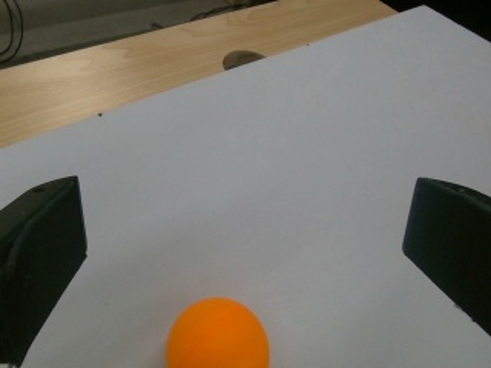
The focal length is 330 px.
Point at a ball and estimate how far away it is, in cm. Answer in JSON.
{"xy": [218, 336], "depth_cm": 12.1}
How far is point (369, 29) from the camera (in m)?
0.334
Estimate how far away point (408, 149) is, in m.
0.242
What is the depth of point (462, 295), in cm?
8.0
